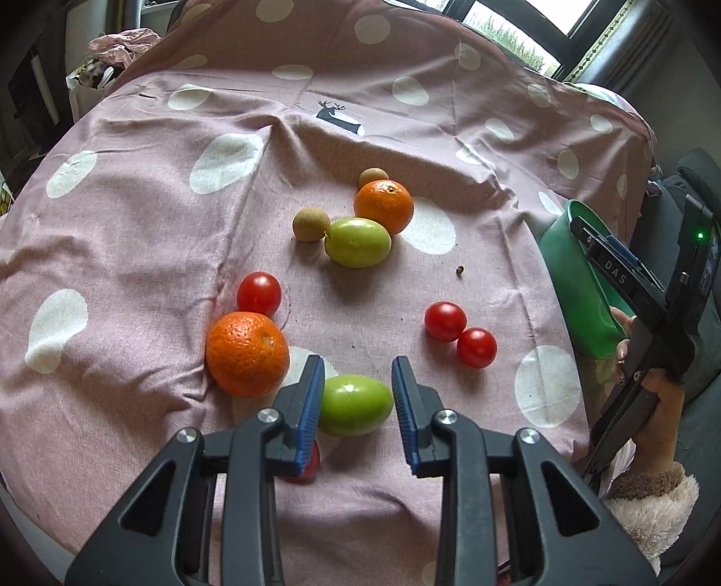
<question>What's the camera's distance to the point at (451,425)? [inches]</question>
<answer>Maybe 2.9 in.</answer>
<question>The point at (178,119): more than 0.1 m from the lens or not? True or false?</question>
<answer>true</answer>
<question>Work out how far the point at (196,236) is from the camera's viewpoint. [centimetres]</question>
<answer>Roughly 14.4 cm from the viewpoint.</answer>
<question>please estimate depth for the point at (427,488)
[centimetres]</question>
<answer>11.5 cm.</answer>
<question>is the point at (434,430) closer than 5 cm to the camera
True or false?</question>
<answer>false</answer>
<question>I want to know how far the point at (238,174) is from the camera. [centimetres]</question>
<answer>16.6 cm.</answer>
